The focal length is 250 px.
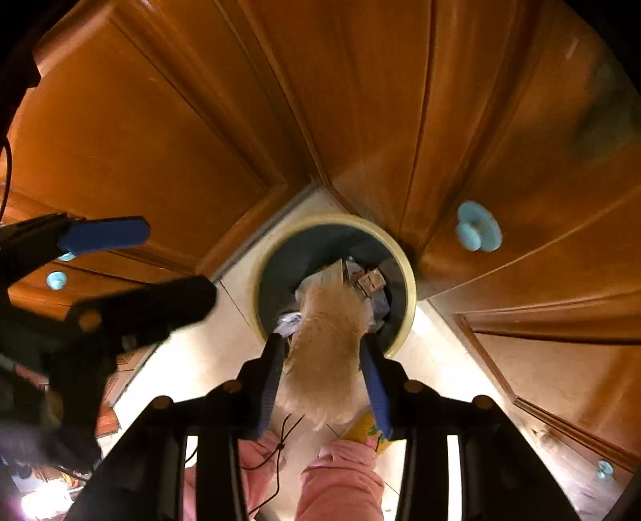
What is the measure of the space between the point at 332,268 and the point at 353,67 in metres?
0.40

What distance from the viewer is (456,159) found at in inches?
4.64

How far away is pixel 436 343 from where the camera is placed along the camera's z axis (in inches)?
19.32

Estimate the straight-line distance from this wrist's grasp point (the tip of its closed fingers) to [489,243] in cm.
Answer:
12.8

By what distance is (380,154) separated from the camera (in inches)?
8.08

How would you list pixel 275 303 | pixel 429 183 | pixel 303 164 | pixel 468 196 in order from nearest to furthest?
pixel 468 196 → pixel 429 183 → pixel 275 303 → pixel 303 164

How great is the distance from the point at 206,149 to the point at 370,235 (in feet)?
0.97

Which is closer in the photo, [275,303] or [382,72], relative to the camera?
[382,72]

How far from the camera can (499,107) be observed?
0.203 feet

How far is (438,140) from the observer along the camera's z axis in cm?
11.9

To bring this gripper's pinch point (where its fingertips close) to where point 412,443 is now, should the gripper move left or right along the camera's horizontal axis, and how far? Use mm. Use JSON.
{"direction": "right", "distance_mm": 23}

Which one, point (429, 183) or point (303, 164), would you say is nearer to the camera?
point (429, 183)

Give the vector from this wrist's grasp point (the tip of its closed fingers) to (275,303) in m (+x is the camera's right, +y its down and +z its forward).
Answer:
(-0.080, 0.013, 0.290)

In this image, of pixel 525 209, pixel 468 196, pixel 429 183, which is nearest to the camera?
pixel 525 209

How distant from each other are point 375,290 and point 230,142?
381 millimetres

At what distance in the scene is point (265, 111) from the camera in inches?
12.65

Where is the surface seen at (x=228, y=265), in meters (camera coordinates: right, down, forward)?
(-0.239, -0.026, 0.606)

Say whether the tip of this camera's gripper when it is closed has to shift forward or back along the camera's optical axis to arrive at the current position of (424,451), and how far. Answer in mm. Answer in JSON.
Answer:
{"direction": "back", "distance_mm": 82}

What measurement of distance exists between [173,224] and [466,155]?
445 millimetres

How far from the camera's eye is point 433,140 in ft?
0.41

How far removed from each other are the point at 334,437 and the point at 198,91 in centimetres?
66.4

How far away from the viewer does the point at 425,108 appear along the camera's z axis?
0.346ft

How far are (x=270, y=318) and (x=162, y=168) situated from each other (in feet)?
0.97

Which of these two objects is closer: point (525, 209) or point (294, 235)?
point (525, 209)

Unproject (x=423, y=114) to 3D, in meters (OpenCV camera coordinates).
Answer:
(0.060, -0.094, 0.112)

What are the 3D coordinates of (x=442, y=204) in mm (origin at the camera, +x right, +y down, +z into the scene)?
(98, -57, 175)

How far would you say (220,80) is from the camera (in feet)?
0.74
